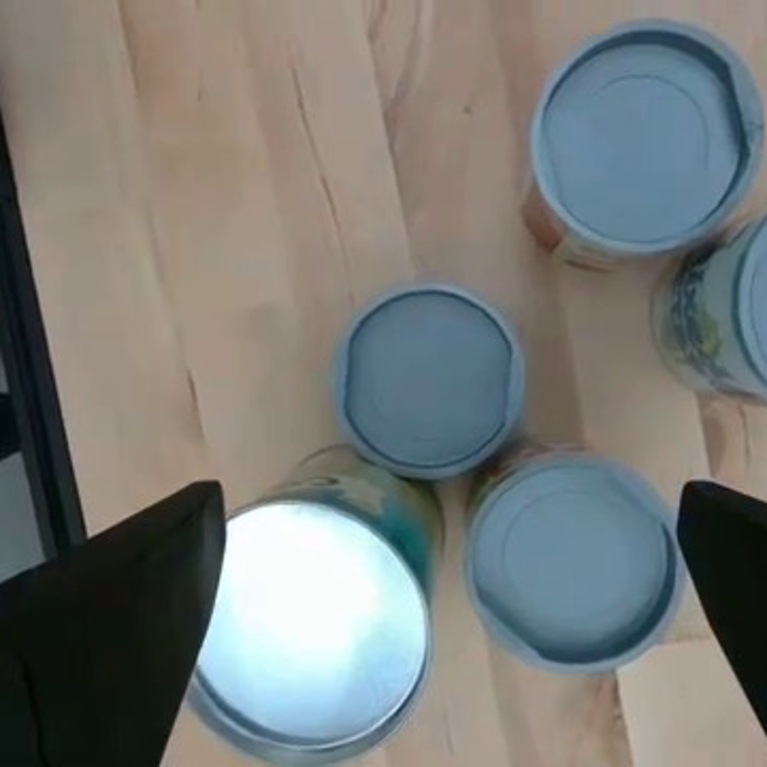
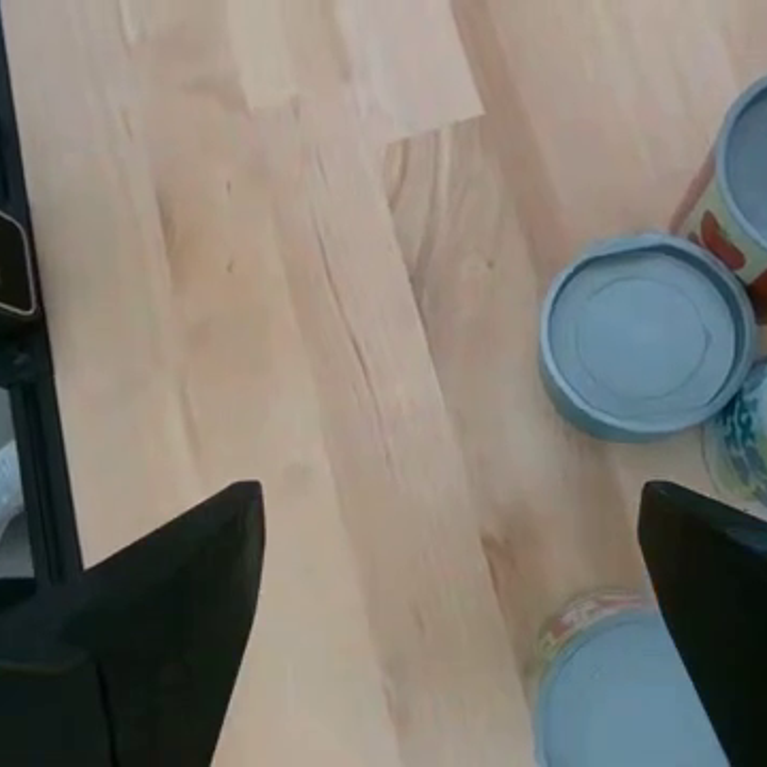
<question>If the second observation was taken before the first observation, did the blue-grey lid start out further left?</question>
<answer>no</answer>
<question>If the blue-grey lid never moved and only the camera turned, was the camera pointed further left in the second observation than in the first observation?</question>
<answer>yes</answer>
